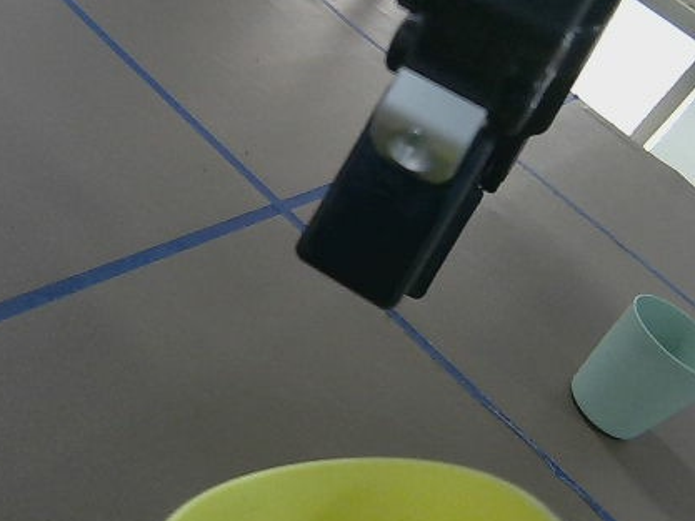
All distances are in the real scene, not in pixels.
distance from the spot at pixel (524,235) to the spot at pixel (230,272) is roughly 36.1cm
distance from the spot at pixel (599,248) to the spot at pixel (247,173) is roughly 41.8cm
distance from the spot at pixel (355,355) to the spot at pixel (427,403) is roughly 5.4cm
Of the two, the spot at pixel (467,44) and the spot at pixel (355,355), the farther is the spot at pixel (355,355).
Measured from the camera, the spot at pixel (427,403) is 49.5cm away.
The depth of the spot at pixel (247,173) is 58.1cm.
